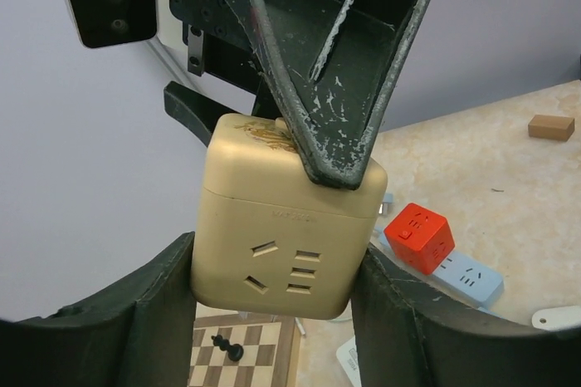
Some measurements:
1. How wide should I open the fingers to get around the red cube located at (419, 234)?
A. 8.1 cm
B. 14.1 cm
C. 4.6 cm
A. 8.1 cm
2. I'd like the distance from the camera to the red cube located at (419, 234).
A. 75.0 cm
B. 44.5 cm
B. 44.5 cm
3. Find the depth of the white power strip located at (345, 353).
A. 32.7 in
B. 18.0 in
B. 18.0 in
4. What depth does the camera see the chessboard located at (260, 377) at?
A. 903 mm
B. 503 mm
B. 503 mm
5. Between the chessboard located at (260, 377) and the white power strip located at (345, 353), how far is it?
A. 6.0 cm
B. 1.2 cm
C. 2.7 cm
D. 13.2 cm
D. 13.2 cm
